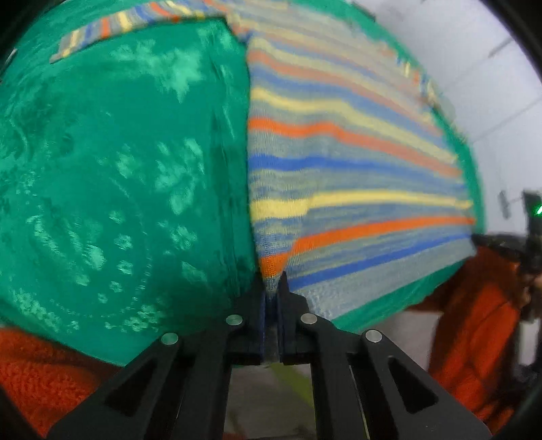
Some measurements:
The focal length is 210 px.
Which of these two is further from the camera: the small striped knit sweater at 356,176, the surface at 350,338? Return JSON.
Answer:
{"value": "small striped knit sweater at 356,176"}
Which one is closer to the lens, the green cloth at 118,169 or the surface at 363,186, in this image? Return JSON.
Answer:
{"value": "green cloth at 118,169"}
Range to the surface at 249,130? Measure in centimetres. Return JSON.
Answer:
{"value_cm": 12.5}
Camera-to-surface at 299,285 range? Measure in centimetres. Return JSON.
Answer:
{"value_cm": 11.5}
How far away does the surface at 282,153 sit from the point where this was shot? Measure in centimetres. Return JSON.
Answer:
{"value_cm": 12.7}
